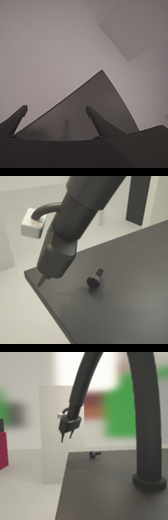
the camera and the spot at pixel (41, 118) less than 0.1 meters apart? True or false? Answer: false
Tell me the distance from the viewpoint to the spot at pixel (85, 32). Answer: 1.291 meters
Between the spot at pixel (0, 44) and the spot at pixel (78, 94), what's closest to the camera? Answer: the spot at pixel (78, 94)
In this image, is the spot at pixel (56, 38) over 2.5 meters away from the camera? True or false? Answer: false
